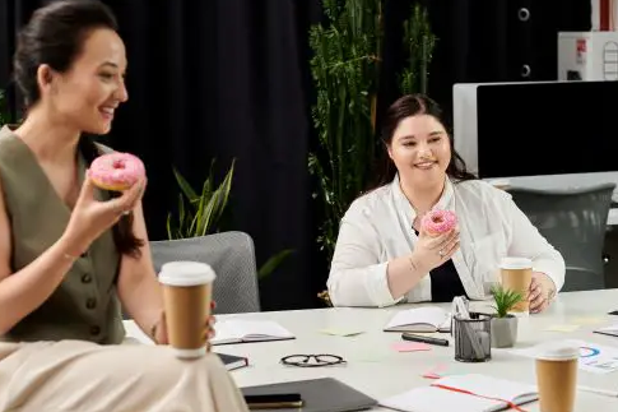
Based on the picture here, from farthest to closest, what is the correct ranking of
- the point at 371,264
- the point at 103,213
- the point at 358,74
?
the point at 358,74
the point at 371,264
the point at 103,213

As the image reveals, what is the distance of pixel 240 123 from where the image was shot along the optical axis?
19.0 feet

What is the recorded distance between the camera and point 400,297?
3.47 metres

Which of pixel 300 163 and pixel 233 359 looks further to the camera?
pixel 300 163

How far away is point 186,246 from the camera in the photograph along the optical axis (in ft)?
12.2

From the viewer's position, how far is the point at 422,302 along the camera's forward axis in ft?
11.7

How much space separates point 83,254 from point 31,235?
0.11m

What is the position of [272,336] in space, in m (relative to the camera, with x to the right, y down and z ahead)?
(-0.08, 0.29, 3.17)

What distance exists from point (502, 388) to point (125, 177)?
2.74 feet

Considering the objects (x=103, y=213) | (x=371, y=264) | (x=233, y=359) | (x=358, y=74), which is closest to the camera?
(x=103, y=213)

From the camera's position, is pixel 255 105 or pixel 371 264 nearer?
pixel 371 264

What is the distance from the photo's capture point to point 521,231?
148 inches

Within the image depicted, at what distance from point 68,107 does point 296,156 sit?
10.9 ft

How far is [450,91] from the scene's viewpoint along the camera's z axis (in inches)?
237

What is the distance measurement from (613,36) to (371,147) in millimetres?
1155

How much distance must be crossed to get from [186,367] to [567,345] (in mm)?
706

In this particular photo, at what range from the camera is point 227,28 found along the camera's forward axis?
5741 mm

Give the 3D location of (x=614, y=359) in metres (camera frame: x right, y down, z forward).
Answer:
(0.64, 0.32, 2.89)

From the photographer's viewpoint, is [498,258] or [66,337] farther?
[498,258]

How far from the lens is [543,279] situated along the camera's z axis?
3.47m

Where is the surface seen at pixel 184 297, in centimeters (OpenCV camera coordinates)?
(-20, 14, 221)

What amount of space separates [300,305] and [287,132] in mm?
732

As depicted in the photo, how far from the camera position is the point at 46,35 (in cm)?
251
